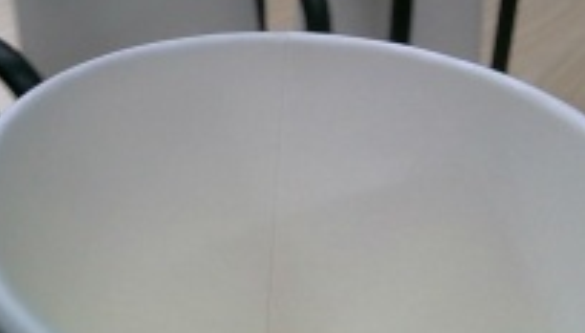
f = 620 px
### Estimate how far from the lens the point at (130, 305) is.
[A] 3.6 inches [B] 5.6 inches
[A]

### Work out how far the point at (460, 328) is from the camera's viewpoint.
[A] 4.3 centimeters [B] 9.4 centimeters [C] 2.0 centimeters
[B]

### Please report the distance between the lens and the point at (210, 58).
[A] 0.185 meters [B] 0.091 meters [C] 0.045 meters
[B]

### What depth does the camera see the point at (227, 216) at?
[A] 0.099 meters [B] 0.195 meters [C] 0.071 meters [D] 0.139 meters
[A]

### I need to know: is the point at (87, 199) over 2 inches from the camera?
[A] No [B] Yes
[B]

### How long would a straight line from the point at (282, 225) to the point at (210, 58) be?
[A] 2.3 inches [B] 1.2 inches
[B]

